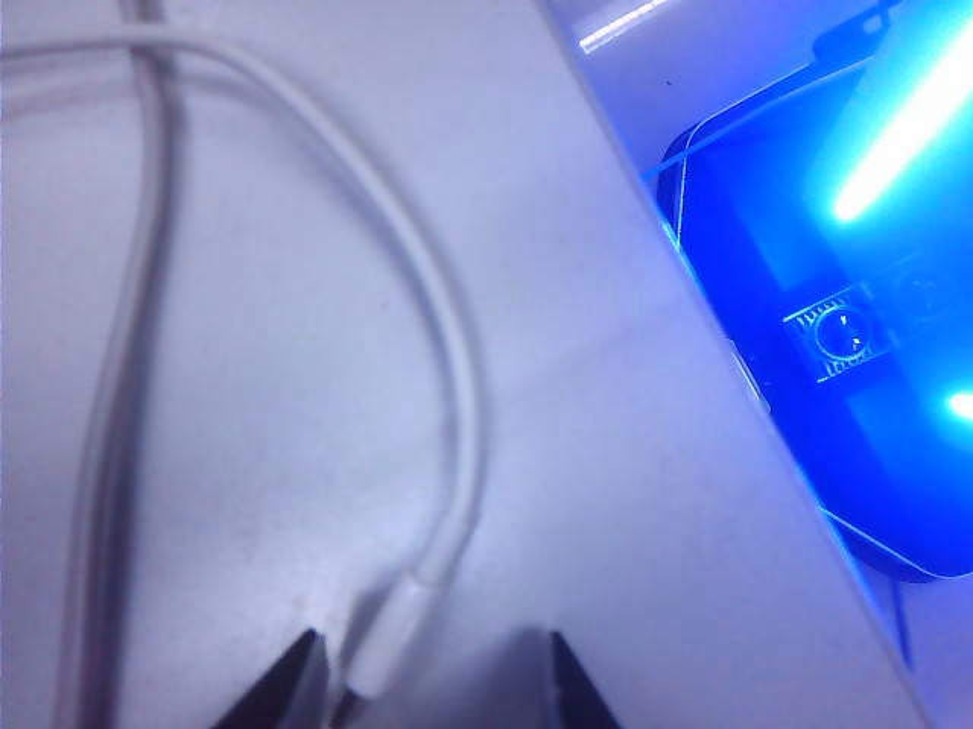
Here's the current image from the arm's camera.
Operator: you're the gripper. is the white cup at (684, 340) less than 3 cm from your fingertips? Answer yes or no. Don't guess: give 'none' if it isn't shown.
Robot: none
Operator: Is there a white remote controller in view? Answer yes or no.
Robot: No.
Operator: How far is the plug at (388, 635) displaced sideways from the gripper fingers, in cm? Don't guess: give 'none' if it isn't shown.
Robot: Close to 0.8 cm to the left.
